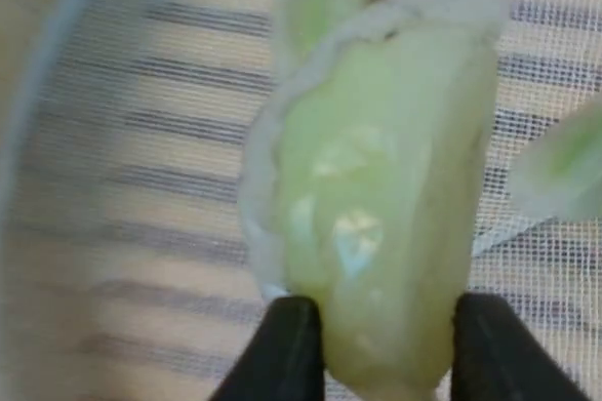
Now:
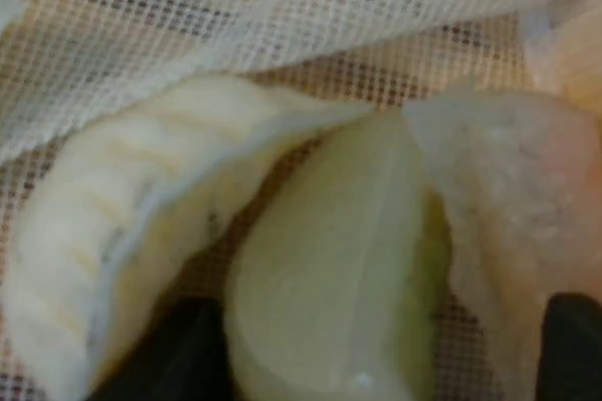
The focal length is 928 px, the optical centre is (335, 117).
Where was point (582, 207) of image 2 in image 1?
out of view
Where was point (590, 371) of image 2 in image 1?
on the gripper
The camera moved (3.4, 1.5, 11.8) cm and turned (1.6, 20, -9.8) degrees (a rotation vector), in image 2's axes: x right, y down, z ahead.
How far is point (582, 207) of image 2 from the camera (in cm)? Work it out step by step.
Same point in image 1: out of view, so can't triangulate
Depth: about 11.6 cm
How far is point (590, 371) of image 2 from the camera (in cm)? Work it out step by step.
Same point in image 1: it moves with the camera, so can't triangulate
Depth: about 9.2 cm
